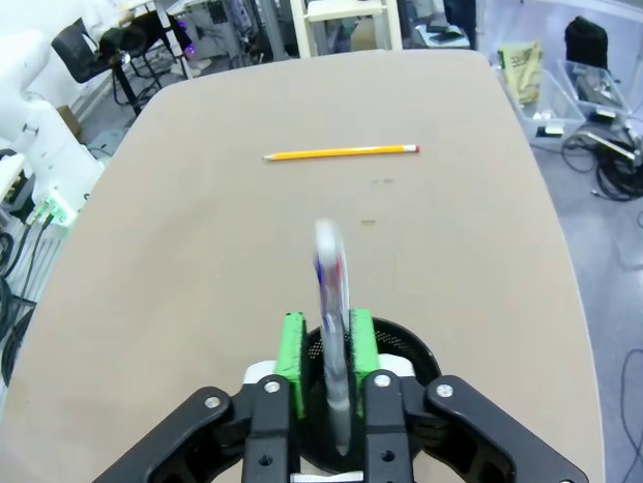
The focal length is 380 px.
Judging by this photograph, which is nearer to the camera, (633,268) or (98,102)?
(633,268)

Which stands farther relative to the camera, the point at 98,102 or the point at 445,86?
the point at 98,102

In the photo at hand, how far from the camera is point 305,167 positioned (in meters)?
0.419

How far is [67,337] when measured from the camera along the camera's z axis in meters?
0.334

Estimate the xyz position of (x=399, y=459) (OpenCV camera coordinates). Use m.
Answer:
(0.017, 0.047, 0.070)

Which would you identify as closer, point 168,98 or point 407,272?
point 407,272

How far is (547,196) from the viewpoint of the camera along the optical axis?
0.336m

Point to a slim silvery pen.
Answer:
[330,276]

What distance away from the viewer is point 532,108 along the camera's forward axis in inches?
70.91

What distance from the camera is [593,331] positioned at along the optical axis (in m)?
1.032

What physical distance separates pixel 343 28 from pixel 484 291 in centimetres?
241.8

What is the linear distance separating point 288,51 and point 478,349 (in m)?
2.318

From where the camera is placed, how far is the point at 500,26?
2.555 meters

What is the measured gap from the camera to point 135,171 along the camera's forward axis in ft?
1.601

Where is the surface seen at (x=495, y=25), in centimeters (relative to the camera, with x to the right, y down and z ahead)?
(146.3, -184.0, 257.3)

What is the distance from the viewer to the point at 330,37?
2205 millimetres

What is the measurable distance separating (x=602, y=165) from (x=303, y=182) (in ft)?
5.827

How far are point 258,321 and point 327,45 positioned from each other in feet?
6.998
